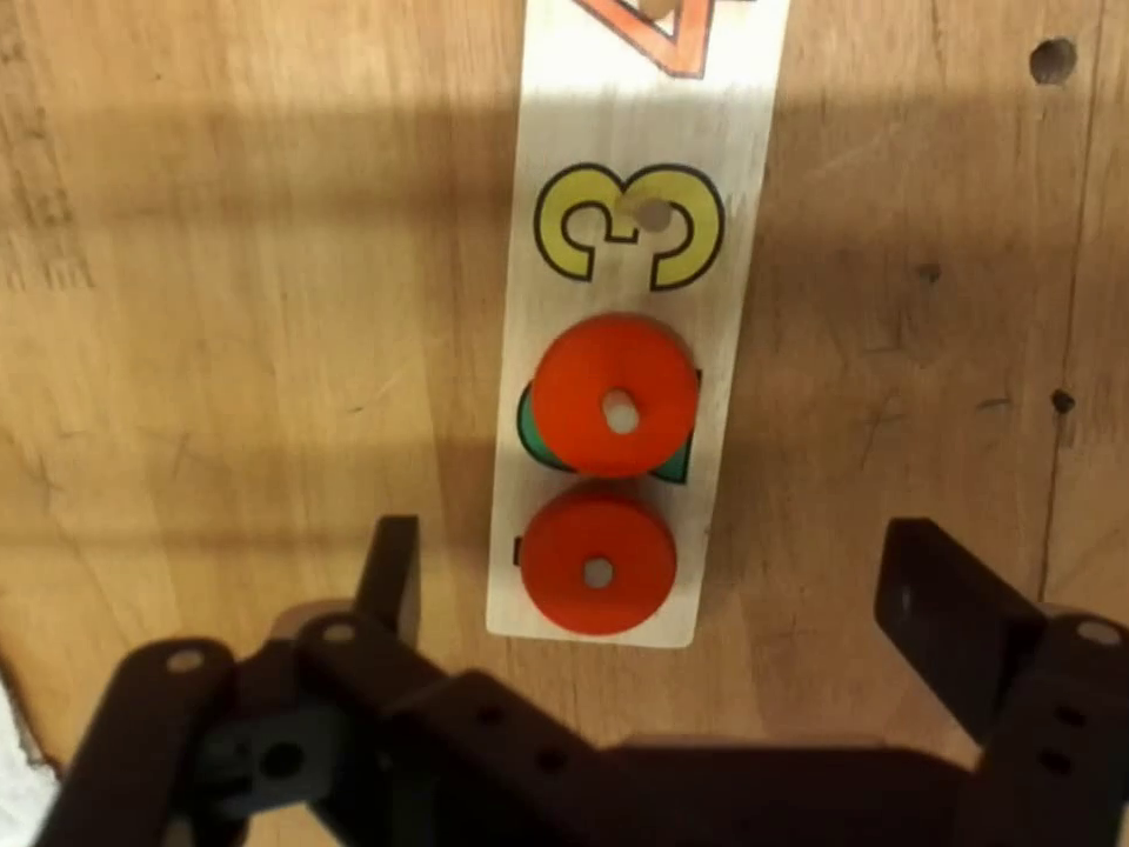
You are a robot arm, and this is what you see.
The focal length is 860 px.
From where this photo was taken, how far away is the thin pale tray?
Around 8 inches
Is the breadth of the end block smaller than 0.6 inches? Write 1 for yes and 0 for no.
0
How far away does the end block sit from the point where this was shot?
Around 8 inches
